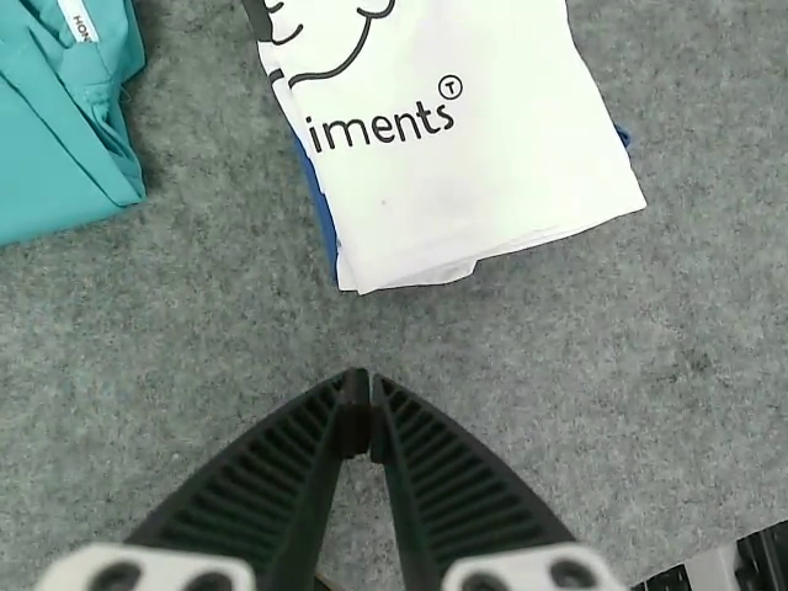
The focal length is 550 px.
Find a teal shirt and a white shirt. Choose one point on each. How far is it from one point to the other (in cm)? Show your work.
Teal shirt: at (60, 123), depth ≈ 23.7 cm
White shirt: at (456, 137), depth ≈ 26.8 cm
Gap across the image ≈ 17.1 cm
Depth gap = 26.8 - 23.7 = 3.1 cm
Total distance = sqrt(gap across the image^2 + depth gap^2) = sqrt(17.1^2 + 3.1^2) = 17.4 cm
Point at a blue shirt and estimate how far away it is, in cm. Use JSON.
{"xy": [318, 196], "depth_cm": 26.4}
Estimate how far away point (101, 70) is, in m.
0.242
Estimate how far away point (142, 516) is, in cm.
24.9
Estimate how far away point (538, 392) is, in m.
0.298
